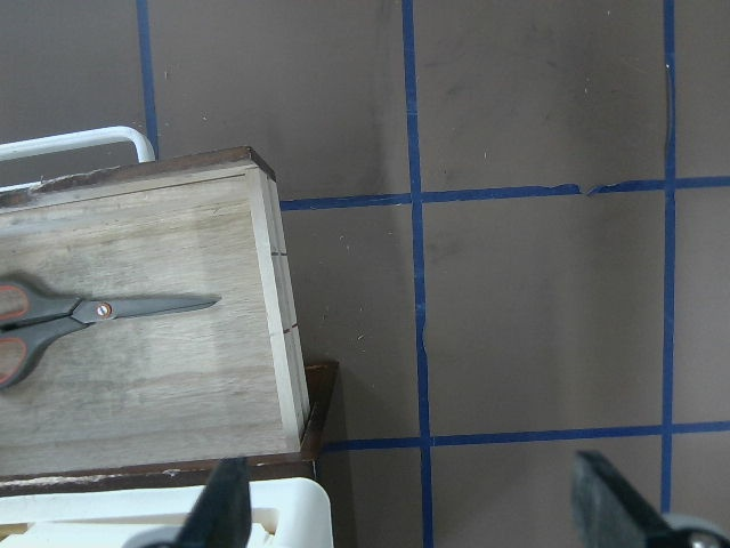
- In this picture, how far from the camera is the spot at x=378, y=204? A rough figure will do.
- 50 centimeters.
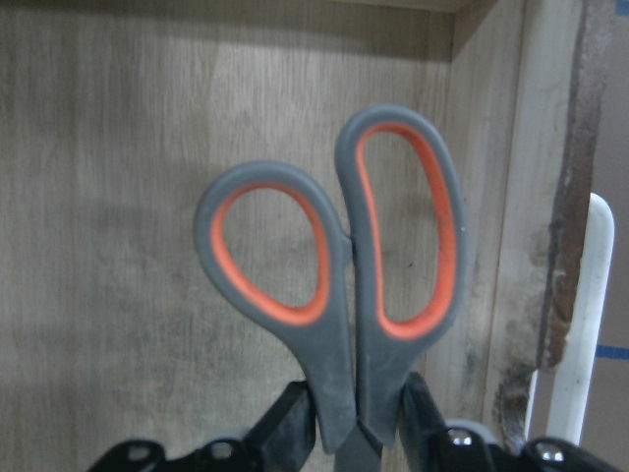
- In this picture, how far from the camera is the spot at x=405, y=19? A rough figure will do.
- 19 centimeters.
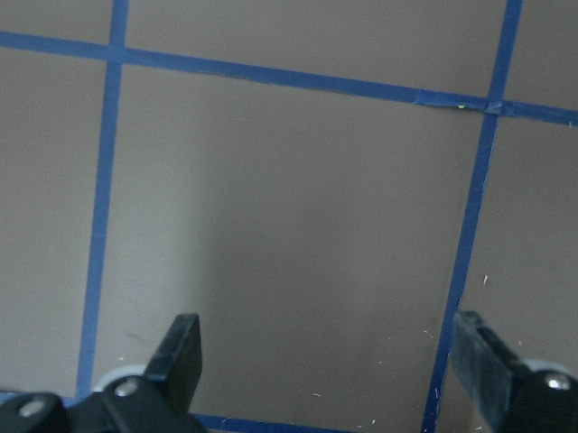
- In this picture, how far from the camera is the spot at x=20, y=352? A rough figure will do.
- 28 centimeters.
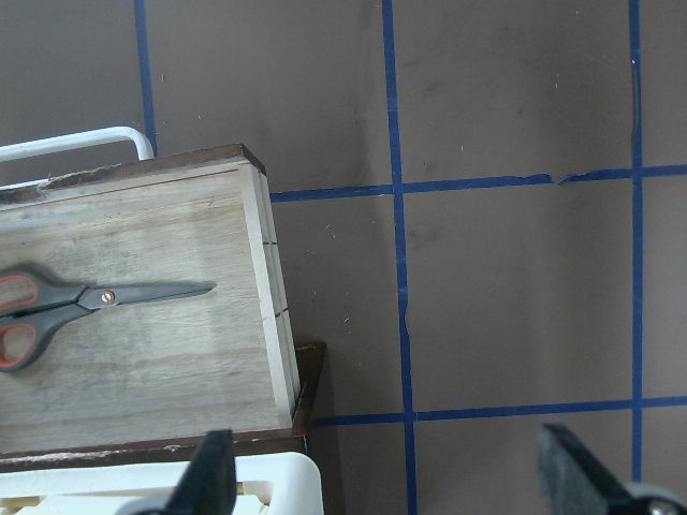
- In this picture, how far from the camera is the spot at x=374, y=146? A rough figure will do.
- 49 centimeters.
